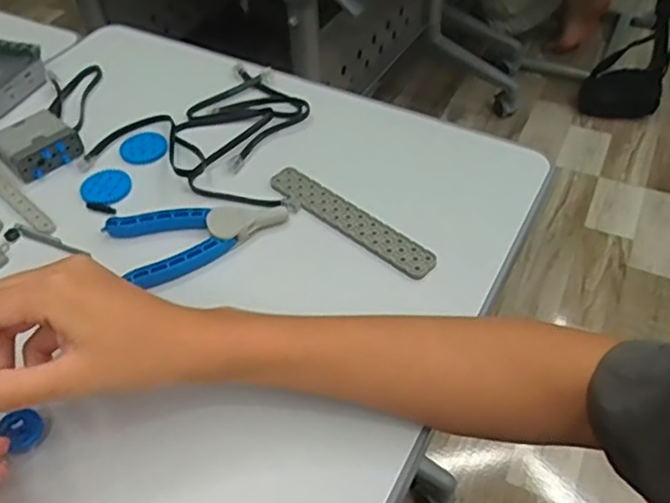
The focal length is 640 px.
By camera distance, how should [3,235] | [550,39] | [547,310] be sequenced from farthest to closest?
[550,39] > [547,310] > [3,235]

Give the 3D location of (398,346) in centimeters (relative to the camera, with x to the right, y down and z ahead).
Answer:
(3.4, 5.1, 34.6)

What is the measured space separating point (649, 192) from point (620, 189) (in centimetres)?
6.0

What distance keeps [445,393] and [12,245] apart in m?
0.333

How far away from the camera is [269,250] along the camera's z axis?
494 mm

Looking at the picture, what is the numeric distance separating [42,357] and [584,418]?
0.985 ft

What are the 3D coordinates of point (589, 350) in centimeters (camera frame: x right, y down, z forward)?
(14.0, 5.4, 35.3)

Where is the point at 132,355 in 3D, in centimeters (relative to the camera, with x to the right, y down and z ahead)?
(-10.1, 5.2, 32.1)

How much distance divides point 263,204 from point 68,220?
0.488ft

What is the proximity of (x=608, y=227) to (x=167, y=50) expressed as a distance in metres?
1.002

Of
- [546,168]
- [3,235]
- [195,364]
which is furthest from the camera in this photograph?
[546,168]

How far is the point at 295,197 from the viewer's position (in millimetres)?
499

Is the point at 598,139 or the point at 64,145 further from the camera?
the point at 598,139

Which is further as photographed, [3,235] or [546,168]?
[546,168]

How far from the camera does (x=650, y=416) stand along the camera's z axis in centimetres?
31.2

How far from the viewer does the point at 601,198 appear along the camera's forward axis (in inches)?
54.34

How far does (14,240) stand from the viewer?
476mm

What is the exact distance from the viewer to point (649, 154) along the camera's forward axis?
56.61 inches

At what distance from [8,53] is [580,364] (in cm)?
56.7

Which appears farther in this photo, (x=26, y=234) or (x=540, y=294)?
(x=540, y=294)

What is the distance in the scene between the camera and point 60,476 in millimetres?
361

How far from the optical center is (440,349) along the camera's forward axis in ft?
1.135

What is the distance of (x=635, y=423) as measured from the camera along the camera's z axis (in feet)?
1.044
